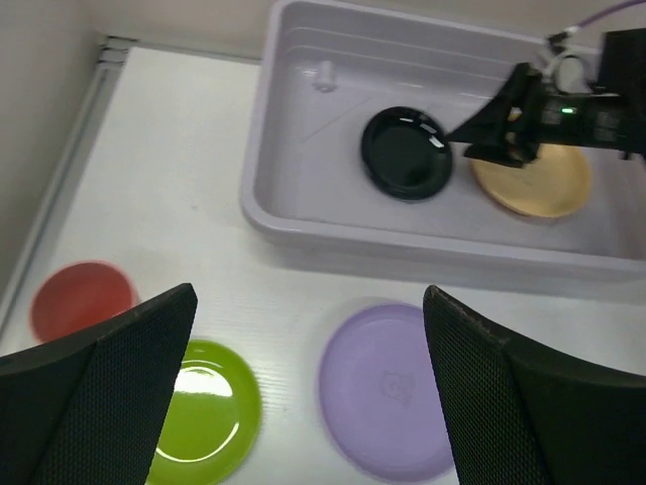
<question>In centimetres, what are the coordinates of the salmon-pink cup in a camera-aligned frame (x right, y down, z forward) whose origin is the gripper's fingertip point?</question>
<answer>(-23.7, 3.9, 24.7)</answer>
